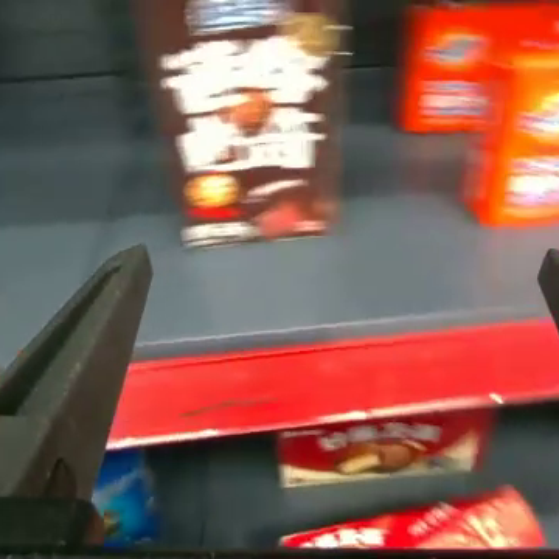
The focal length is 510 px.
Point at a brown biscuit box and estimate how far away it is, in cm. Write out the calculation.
Pixel: (241, 126)
Opposite edges: (163, 123), (337, 123)
Size in the image = 337 - 163 = 174 px
Real size: about 10.0 cm
Distance from the camera = focal length * real size / size in the image = 510 * 10.0 / 174 = 29.3 cm
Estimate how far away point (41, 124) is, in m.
0.468
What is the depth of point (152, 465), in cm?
67.1
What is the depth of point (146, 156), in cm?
44.7
